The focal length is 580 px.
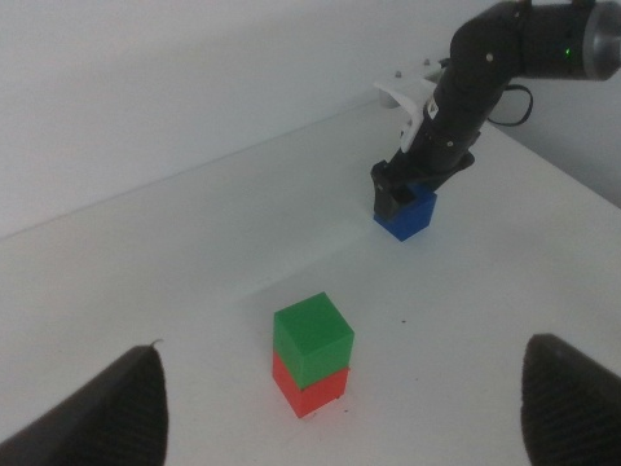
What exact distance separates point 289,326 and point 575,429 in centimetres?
38.8

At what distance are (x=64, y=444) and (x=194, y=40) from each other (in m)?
0.628

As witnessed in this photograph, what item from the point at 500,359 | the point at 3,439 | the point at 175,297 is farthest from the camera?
the point at 175,297

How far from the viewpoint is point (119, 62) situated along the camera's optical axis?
0.618 metres

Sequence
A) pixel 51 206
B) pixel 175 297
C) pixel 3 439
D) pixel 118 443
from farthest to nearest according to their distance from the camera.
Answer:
pixel 51 206, pixel 175 297, pixel 3 439, pixel 118 443

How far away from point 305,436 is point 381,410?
7.3 cm

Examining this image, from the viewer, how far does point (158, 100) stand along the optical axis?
0.674m

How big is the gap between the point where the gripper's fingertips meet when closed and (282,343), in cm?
37.9

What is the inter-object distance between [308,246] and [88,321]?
24.5cm

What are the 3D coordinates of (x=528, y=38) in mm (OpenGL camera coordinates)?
(163, 146, -435)

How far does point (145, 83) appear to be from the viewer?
651 mm

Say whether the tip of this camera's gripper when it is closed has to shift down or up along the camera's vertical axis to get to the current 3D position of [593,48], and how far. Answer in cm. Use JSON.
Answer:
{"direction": "up", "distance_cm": 15.7}

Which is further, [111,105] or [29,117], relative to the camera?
[111,105]

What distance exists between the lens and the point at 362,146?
2.657 feet

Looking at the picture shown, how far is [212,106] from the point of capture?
2.380 feet

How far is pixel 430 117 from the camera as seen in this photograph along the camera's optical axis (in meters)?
0.542

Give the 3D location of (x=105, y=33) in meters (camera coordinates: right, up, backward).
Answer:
(-0.202, 0.198, -0.590)

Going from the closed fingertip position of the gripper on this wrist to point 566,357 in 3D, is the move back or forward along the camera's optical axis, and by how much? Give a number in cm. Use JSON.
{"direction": "back", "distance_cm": 1.8}

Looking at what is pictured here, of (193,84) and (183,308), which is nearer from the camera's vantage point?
(183,308)

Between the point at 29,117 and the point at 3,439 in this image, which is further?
the point at 29,117

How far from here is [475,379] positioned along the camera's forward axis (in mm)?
564

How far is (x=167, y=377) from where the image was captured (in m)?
0.554

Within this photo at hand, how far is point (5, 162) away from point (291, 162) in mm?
333

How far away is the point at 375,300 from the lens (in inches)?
24.61

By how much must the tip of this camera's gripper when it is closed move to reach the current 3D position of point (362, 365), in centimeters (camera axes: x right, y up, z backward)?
(4.3, -10.0, -45.1)

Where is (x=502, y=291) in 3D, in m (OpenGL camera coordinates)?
(0.212, -0.065, -0.640)

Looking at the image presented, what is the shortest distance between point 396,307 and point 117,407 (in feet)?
1.778
